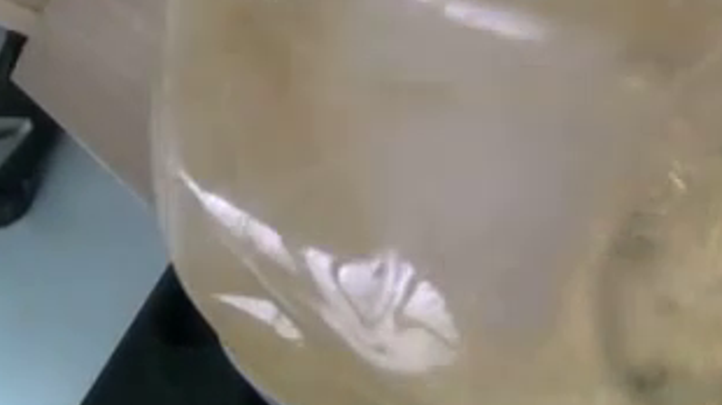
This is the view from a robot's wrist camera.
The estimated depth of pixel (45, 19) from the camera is 59 cm.
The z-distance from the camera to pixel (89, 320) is 169 cm.
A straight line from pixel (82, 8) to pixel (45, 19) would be 5 cm long.
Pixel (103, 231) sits 173 cm from the camera.
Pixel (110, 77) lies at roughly 52 cm from the camera.
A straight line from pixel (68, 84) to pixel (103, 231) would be 123 cm long.
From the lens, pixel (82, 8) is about 56 cm away.
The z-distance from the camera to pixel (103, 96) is 52 cm.
